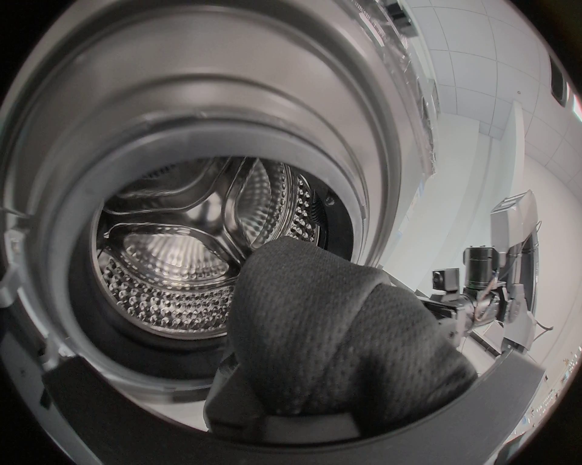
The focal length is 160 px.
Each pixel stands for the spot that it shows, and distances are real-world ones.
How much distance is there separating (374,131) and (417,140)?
100 millimetres

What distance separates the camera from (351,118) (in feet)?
0.313

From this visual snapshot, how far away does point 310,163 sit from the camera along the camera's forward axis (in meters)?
0.090

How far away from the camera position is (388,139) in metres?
0.122

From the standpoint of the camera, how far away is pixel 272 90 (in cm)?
6.4

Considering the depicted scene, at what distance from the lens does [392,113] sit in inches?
4.11

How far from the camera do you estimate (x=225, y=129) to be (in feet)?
0.191

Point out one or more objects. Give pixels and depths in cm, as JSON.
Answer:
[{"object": "steel drum", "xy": [169, 254], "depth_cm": 32.0}]

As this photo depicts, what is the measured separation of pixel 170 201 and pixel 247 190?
180 mm

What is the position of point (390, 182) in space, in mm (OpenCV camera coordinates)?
(117, -59, 161)

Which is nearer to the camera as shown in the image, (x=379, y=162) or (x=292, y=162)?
(x=292, y=162)

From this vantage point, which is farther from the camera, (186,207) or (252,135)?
(186,207)

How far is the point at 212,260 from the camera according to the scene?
0.396 m

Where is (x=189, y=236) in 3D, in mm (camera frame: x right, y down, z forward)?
(-244, 10, 339)

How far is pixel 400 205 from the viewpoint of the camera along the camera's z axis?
0.203 meters

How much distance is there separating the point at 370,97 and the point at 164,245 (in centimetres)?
44.3

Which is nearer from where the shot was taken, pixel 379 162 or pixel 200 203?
pixel 379 162

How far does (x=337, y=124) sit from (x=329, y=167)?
0.032m
